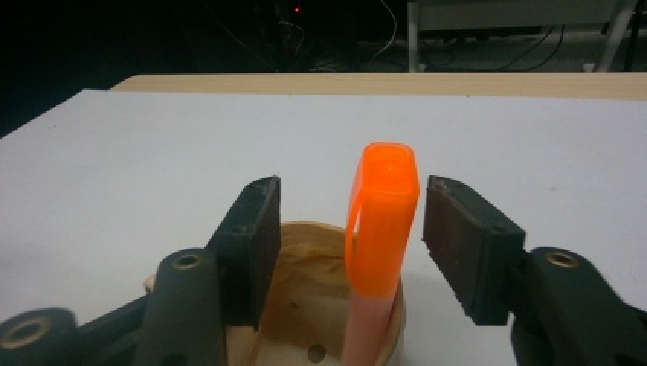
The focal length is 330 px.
In terms of distance to the camera, between the orange marker at [380, 221] and pixel [592, 180] the larger belongs to pixel [592, 180].
Pixel [298, 243] appears at a camera distance of 0.147 m.
From where the picture was taken, pixel [637, 176] is about 0.217 m away.
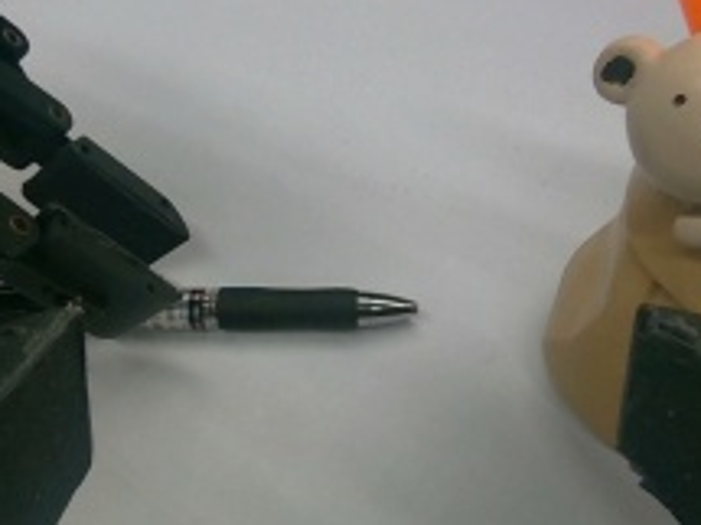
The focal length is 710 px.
In terms of distance to the camera, between pixel [311, 70] and pixel [379, 392] the larger belongs to pixel [311, 70].
Pixel [666, 376] appears at a camera distance of 0.088 m.
From where the picture was taken, pixel [128, 353] is about 0.195 m away.
